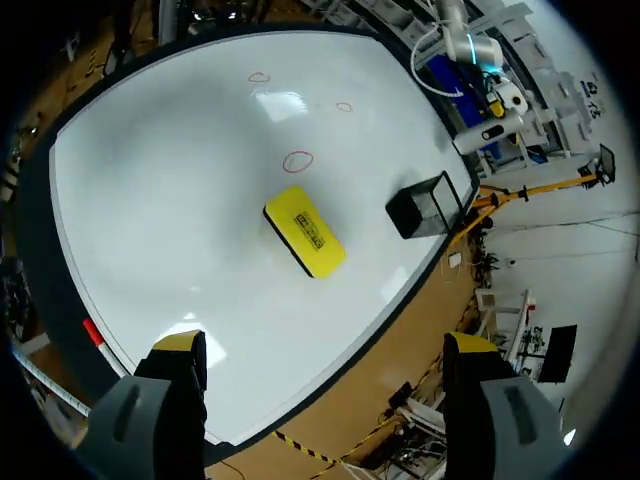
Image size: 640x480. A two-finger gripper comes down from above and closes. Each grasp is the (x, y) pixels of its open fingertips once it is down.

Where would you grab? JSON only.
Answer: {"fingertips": [[275, 257], [327, 217]]}

